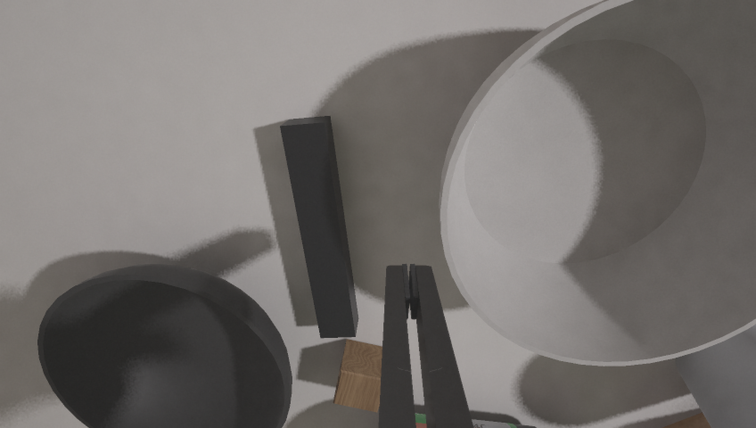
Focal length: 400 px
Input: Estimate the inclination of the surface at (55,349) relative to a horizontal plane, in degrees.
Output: Roughly 81°
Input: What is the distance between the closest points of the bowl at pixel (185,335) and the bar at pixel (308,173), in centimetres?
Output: Roughly 2.0 cm
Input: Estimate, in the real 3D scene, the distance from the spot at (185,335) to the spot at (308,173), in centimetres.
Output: Roughly 14.9 cm
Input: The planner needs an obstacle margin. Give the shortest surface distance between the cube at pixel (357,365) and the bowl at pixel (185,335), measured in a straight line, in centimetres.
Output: Roughly 2.6 cm
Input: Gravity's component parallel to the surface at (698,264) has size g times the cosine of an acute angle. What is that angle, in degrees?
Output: Roughly 16°
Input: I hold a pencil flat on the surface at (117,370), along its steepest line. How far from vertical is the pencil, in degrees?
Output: Roughly 40°
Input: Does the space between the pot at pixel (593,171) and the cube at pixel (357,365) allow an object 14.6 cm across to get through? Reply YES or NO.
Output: NO
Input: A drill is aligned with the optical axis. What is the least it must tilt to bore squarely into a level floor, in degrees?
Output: Roughly 24°
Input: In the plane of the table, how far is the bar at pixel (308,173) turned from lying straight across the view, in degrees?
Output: Roughly 85°
